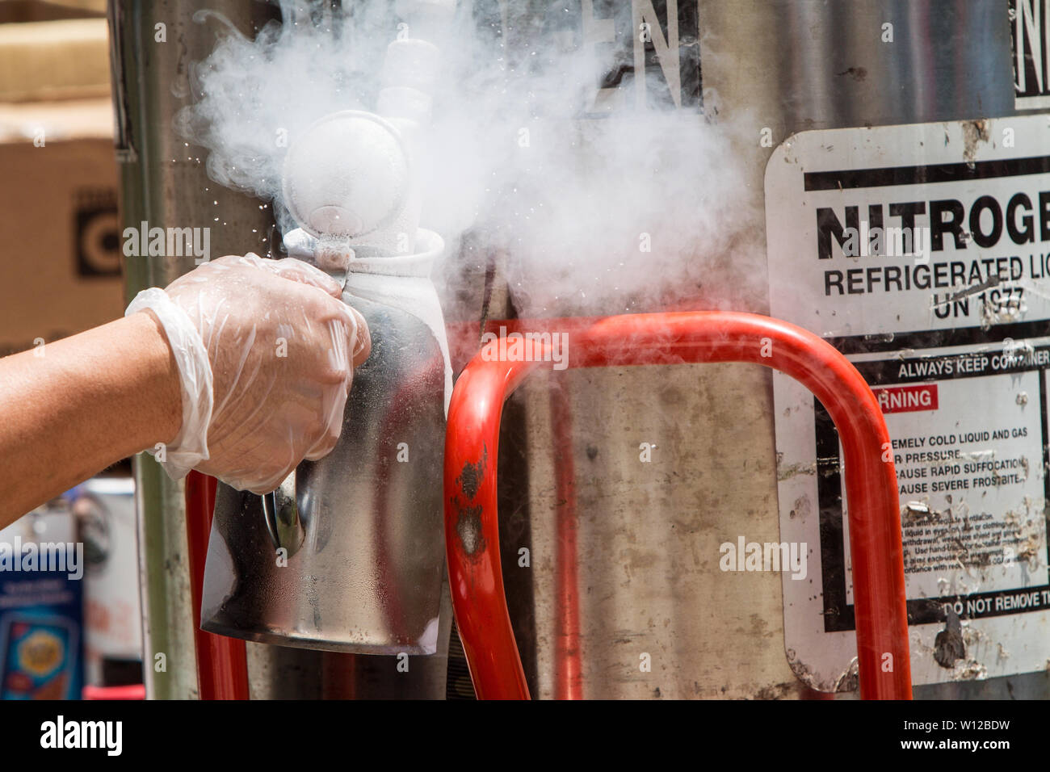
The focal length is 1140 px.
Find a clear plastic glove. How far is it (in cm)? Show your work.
Position in the image: (258, 366)
Opposite edges: (247, 489), (266, 261)
Span in pixels = √((266 - 247)² + (489 - 261)²) = 229 px
Real span ≈ 9.6 cm
Distance = focal length · real span / span in pixels = 1140 · 9.6 / 229 = 47.8 cm
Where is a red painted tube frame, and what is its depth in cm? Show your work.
Position in the image: (674, 349)
Opposite edges: (444, 468), (895, 481)
Span in pixels = √((895 - 444)² + (481 - 468)²) = 451 px
Real span ≈ 19.6 cm
Distance = focal length · real span / span in pixels = 1140 · 19.6 / 451 = 49.5 cm
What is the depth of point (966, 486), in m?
0.537
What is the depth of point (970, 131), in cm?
52.3
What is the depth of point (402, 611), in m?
0.493
